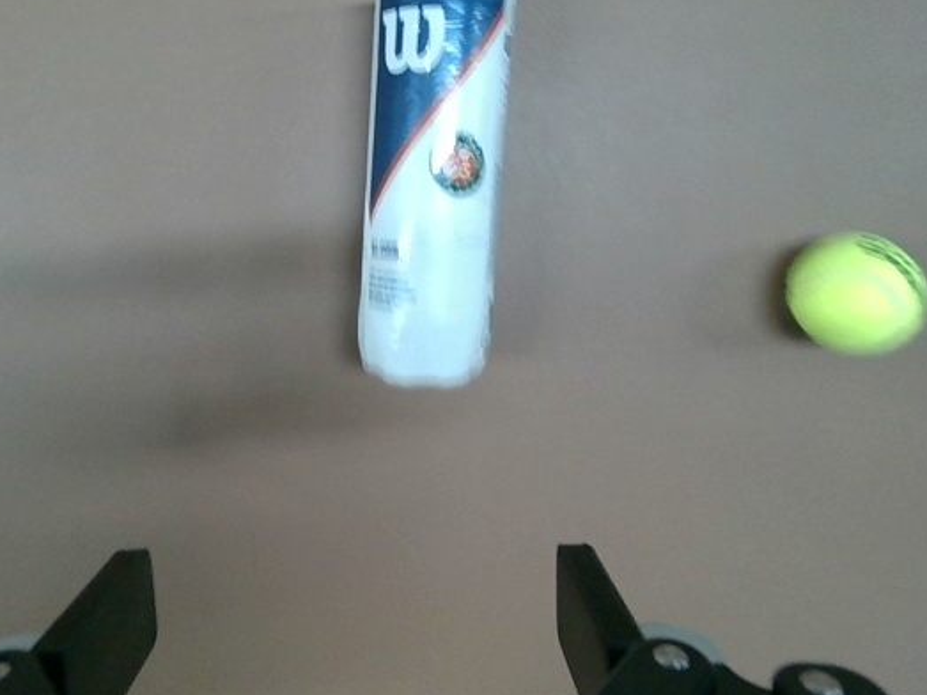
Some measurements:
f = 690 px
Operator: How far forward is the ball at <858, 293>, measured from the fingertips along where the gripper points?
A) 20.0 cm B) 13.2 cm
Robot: A
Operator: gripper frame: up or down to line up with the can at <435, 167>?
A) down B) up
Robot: B
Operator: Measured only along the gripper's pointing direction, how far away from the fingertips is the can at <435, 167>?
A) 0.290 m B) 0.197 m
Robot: B
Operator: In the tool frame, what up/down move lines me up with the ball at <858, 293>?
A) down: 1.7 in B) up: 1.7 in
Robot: B
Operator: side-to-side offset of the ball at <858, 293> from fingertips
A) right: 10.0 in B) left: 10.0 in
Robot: A
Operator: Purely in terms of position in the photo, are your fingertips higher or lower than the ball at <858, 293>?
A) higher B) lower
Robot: B
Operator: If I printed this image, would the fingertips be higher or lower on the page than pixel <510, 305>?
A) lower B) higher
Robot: A
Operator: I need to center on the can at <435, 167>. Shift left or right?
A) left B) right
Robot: B
